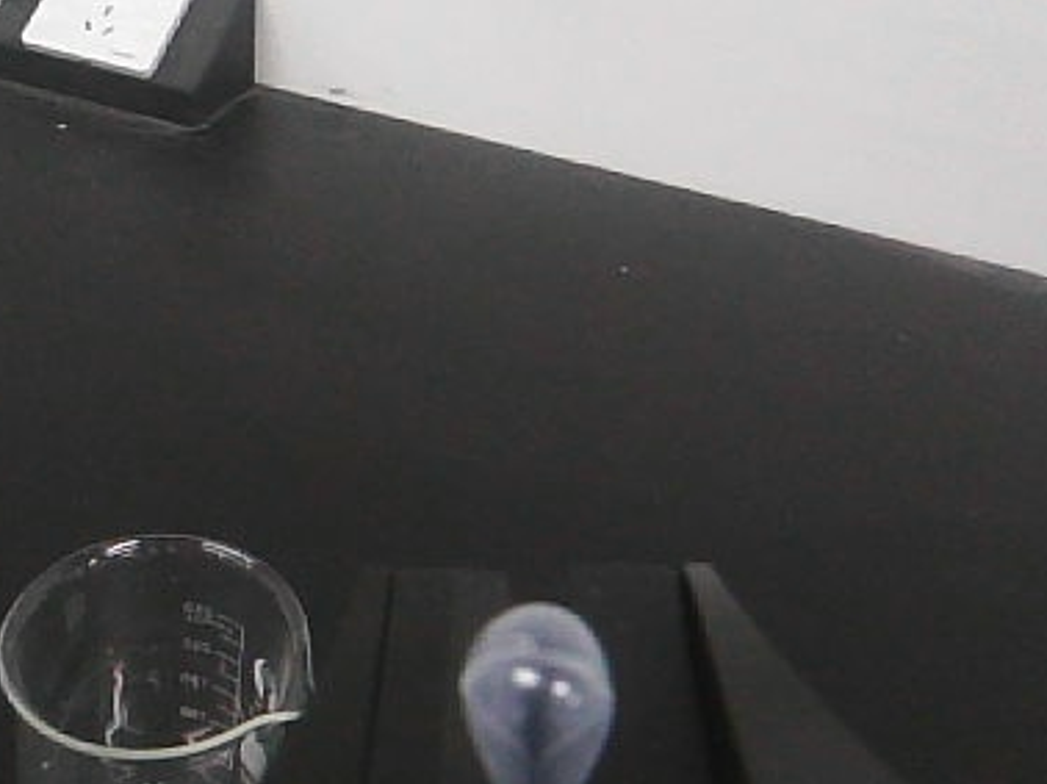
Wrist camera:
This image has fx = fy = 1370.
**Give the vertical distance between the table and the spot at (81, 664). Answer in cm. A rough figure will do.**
~7 centimetres

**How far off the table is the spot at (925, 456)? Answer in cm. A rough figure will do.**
~0 centimetres

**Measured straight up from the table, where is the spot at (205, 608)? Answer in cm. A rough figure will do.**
~8 centimetres

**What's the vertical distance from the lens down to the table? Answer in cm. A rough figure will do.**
~37 centimetres

